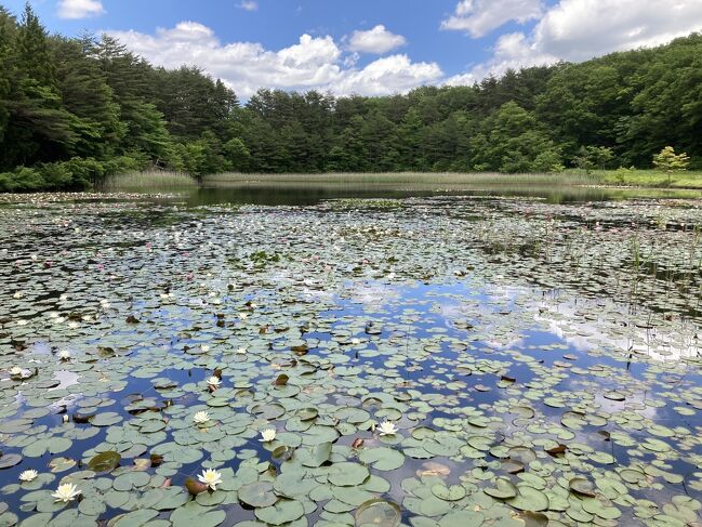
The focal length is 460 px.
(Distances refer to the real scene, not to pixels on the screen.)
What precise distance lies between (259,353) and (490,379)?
2026mm

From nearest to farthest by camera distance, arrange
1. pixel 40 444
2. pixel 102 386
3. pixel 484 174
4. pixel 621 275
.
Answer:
pixel 40 444 < pixel 102 386 < pixel 621 275 < pixel 484 174

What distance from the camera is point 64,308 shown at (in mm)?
5293

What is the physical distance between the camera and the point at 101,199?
21.3 metres

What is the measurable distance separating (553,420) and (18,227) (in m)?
13.0

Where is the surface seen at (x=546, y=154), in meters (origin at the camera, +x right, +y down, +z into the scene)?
(21.30, -11.89, 50.15)

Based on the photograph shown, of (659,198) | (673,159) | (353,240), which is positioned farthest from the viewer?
(673,159)

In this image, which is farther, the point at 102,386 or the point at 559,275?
the point at 559,275

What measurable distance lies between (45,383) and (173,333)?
1254 millimetres

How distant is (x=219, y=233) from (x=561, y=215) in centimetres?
1123

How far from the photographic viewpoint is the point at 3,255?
321 inches

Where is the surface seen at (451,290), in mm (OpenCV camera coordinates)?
(1408, 379, 6455)

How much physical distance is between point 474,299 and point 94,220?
1196cm

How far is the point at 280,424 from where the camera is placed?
304 centimetres

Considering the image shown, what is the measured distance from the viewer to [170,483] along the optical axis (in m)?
2.43

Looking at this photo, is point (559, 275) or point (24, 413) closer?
point (24, 413)

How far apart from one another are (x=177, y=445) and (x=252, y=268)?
497 centimetres

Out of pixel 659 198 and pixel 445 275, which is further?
pixel 659 198

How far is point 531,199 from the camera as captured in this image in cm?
2350

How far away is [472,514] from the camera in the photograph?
87.0 inches

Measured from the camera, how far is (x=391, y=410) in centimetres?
321

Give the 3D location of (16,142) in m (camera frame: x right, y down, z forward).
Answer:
(-17.96, -6.51, 24.73)

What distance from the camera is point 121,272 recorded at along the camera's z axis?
7175mm
